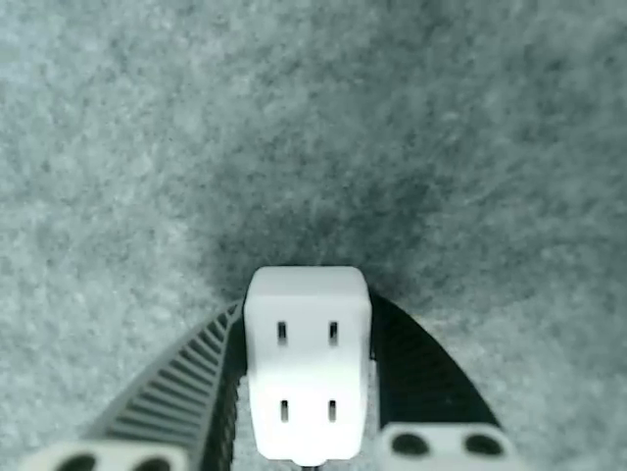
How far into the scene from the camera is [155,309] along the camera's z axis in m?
0.136

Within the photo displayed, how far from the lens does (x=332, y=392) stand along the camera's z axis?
114mm

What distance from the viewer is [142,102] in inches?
4.63

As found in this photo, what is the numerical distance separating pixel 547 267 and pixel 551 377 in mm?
34

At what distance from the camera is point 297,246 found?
4.91 inches

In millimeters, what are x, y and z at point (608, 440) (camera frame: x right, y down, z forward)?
(90, 61, 132)

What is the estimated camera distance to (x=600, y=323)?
0.121 meters

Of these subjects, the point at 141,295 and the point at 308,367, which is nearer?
the point at 308,367

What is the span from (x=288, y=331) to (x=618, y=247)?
8.8 centimetres

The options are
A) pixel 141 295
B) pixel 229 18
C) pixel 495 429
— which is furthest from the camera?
pixel 141 295

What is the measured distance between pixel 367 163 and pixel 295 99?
0.97 inches

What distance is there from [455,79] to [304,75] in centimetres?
3.7

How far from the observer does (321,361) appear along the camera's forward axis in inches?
4.36

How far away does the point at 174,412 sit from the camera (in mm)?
84

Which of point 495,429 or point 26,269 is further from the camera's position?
point 26,269

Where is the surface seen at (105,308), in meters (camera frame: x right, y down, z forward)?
(-0.064, 0.022, 0.138)

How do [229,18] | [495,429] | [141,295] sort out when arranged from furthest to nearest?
[141,295] > [229,18] > [495,429]

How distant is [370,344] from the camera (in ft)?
0.376

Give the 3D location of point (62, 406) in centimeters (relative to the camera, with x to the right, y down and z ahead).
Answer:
(-8.5, 5.8, 15.1)

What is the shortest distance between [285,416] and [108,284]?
66mm

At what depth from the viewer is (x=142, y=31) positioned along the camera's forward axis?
0.367 feet

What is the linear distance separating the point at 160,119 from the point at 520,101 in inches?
3.61
